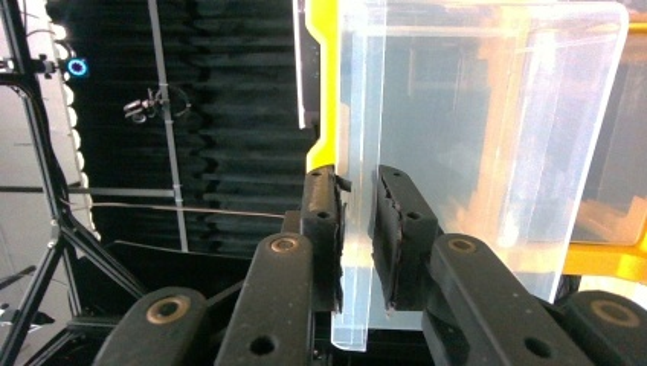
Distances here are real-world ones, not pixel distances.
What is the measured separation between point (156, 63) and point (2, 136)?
4.187 feet

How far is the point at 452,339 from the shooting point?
72mm

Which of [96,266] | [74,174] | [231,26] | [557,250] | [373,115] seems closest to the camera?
[373,115]

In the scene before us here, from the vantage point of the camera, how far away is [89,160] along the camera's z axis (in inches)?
88.06

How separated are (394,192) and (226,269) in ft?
4.35

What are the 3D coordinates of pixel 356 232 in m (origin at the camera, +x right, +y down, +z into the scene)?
(0.011, 0.017, 0.115)

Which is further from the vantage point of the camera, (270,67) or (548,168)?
(270,67)

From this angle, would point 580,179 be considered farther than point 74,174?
No

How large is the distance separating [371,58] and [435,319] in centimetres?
7.2

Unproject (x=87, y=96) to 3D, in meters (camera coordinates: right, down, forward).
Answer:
(-1.547, -0.568, 2.153)

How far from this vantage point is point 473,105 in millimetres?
165

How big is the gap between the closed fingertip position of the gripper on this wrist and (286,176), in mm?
2076

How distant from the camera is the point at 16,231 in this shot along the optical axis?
248.2 centimetres

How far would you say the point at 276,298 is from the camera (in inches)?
2.32

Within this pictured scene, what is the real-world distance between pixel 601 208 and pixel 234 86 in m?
2.12

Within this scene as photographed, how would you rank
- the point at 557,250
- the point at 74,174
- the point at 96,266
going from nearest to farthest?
the point at 557,250 → the point at 96,266 → the point at 74,174

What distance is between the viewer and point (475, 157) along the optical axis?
171mm

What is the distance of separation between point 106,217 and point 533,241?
270.8 cm

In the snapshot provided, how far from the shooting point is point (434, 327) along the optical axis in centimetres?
7.7

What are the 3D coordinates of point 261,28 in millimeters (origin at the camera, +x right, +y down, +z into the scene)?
(-379, -949, 2018)

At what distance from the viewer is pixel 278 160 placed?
215.5 cm

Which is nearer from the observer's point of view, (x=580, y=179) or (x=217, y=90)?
(x=580, y=179)

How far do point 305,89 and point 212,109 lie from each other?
28.85 inches

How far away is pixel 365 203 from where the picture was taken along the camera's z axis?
114 millimetres

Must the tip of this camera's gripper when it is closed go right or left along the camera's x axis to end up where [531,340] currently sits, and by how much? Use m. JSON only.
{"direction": "right", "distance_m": 0.023}

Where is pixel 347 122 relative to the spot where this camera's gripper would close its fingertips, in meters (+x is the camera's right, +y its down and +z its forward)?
(-0.002, -0.027, -0.006)

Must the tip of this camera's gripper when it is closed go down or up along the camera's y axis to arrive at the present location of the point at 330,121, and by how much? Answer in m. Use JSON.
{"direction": "up", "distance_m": 0.041}
